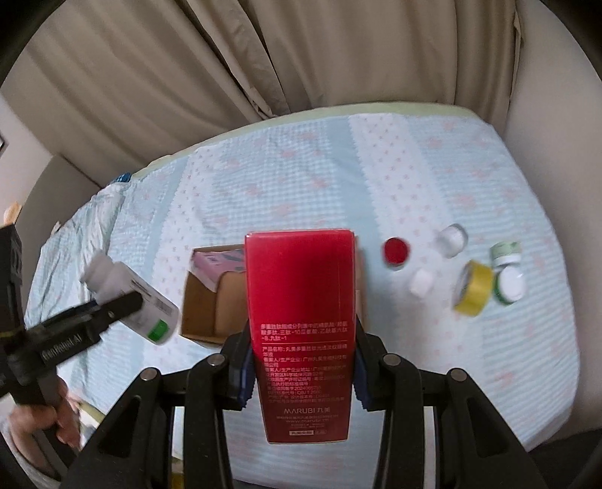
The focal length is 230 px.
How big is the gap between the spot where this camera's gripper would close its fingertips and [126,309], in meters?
0.14

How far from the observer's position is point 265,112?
2.385ft

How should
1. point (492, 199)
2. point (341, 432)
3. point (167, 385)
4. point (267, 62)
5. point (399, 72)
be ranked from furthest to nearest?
point (267, 62) > point (399, 72) > point (492, 199) > point (341, 432) > point (167, 385)

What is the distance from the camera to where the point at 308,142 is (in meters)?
0.59

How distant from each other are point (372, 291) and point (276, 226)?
250mm

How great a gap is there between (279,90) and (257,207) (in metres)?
0.54

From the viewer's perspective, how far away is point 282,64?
58.5 centimetres

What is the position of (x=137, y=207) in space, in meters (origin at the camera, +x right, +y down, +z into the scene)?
(-0.621, -0.188, 0.702)

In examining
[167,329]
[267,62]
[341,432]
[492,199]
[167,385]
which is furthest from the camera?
[267,62]

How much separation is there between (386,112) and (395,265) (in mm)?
512

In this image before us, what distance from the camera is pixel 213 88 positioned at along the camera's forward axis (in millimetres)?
623

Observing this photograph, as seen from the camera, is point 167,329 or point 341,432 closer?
point 341,432

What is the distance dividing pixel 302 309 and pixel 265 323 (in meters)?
0.02

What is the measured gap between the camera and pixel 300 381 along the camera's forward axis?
0.293ft

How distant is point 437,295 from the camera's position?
36.7 centimetres

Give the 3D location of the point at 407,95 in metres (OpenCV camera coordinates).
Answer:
(0.363, -0.551, 0.585)

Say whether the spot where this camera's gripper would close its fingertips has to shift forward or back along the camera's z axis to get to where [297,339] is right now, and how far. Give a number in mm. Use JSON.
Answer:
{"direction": "back", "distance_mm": 40}

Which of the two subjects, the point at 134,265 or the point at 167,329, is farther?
the point at 134,265

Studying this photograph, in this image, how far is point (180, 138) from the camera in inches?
30.86

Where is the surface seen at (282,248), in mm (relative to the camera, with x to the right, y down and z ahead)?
(-7, -3, 88)

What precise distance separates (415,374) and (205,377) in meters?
0.07

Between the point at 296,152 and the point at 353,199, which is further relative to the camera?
the point at 296,152

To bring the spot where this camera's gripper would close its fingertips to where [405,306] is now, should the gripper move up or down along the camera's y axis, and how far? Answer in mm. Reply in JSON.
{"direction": "down", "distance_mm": 52}

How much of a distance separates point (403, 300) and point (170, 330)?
36.6 centimetres

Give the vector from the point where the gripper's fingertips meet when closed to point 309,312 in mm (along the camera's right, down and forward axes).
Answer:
(2, -15, -41)

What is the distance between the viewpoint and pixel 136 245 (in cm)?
61.4

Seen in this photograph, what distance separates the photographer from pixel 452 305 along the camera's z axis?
1.149 ft
